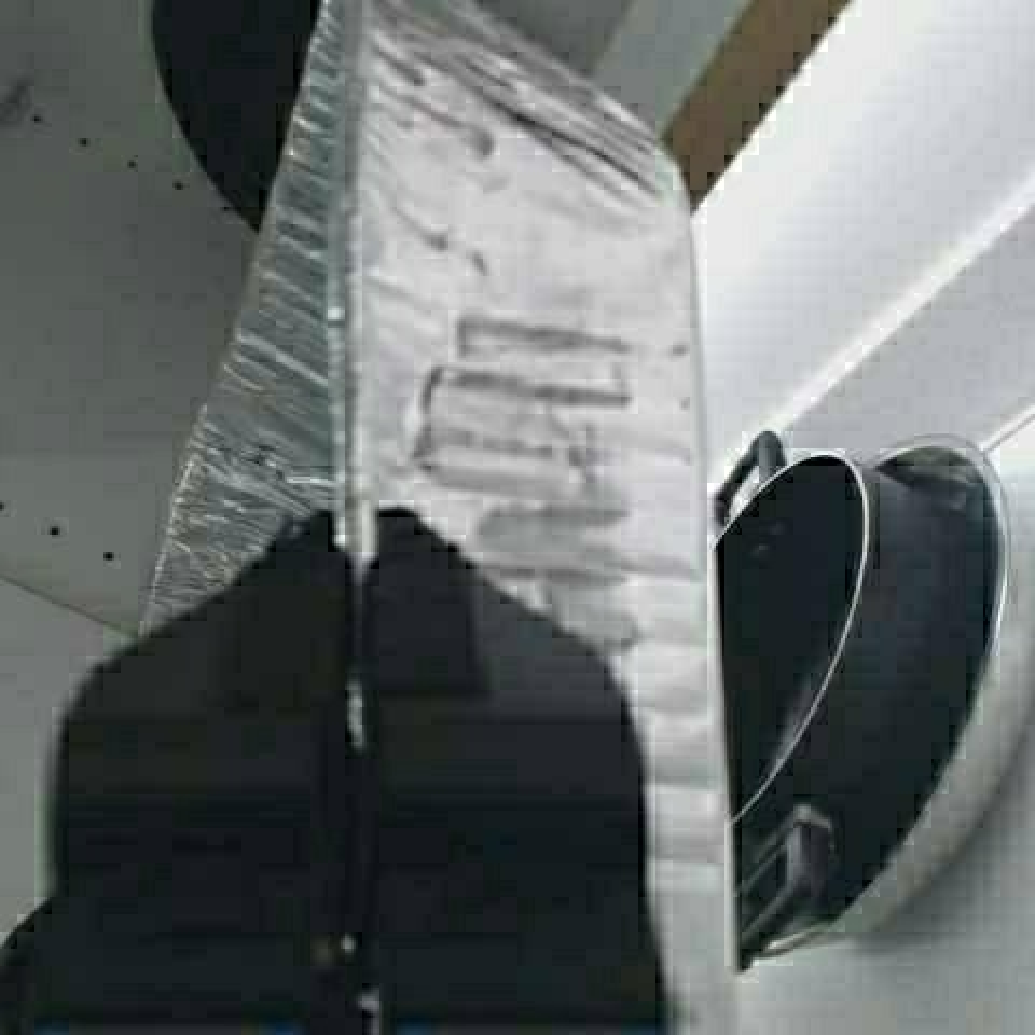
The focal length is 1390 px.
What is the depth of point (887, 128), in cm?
69.1
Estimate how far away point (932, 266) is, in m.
0.74
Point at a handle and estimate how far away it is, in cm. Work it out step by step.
Pixel: (783, 885)
Edges: (753, 865), (806, 912)
Apparent size = √((806 - 753)² + (912 - 865)²) = 71 px
Physical size ≈ 3.1 cm
Distance = focal length · physical size / apparent size = 1390 · 3.1 / 71 = 60.7 cm
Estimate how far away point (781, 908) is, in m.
0.63
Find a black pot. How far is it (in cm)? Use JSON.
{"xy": [816, 570], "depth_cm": 82.5}
